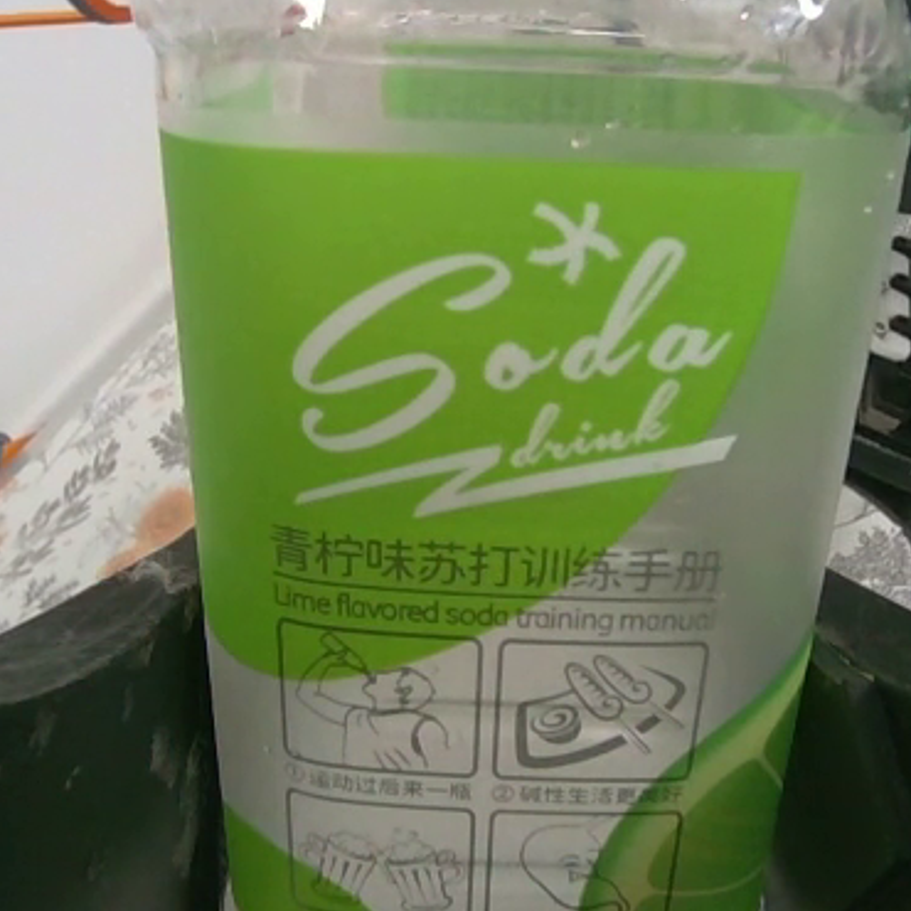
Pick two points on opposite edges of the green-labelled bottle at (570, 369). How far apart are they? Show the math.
Actual size ≈ 5.2 cm
Edges: (180, 369), (862, 369)
Apparent size = 862 - 180 = 682 px
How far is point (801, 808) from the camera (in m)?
0.085
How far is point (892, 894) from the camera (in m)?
0.070
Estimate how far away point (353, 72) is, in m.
0.062
